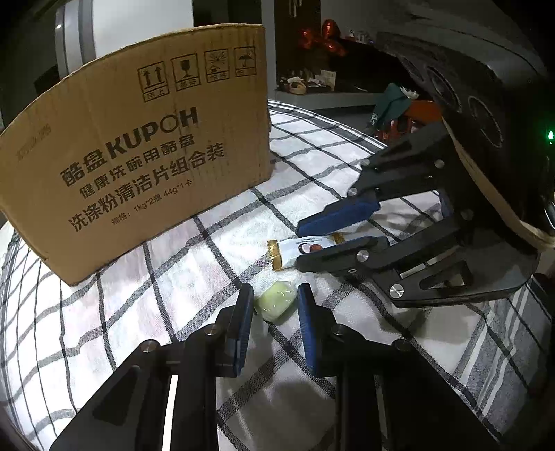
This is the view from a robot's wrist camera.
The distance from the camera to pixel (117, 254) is 146 mm.
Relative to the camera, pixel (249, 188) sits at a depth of 201 mm.
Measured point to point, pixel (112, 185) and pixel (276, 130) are 258 mm apart.
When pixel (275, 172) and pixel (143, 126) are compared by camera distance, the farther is pixel (275, 172).
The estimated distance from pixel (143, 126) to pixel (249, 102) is 79 mm.
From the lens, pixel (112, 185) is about 112 mm away.
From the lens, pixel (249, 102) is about 136 mm away.
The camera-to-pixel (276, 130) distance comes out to 304 mm.
